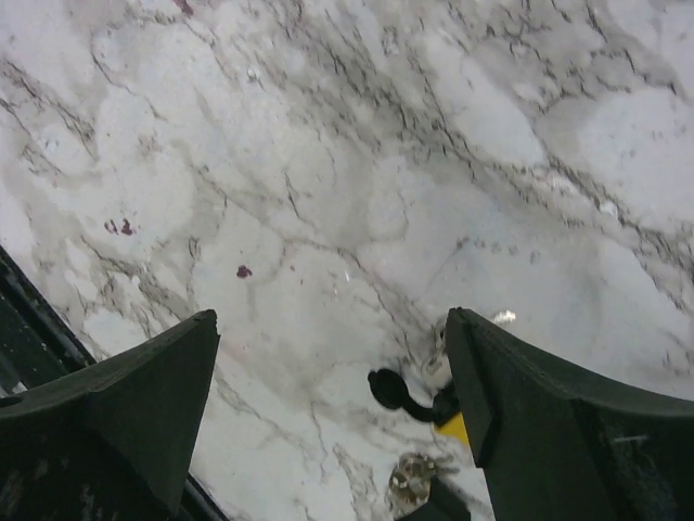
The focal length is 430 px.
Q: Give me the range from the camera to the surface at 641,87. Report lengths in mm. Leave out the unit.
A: 173
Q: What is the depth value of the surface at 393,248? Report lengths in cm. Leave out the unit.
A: 21.8
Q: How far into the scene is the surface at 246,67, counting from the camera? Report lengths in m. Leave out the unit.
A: 0.210
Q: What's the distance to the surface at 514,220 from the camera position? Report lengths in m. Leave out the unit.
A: 0.200
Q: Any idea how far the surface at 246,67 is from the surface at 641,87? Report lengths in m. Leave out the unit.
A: 0.177
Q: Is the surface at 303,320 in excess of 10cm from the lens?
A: yes
